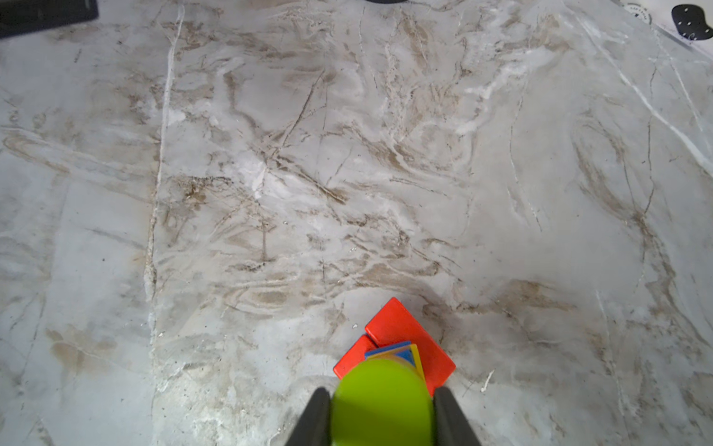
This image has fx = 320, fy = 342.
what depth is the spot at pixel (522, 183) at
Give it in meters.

0.285 meters.

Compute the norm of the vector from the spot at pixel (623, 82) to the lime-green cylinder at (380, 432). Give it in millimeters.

400 millimeters.

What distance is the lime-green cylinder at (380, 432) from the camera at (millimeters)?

84 millimeters.

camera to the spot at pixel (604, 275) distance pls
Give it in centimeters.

25.7 centimeters.

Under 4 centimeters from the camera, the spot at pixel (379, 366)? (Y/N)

N.

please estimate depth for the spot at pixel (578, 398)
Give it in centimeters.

23.4 centimeters.

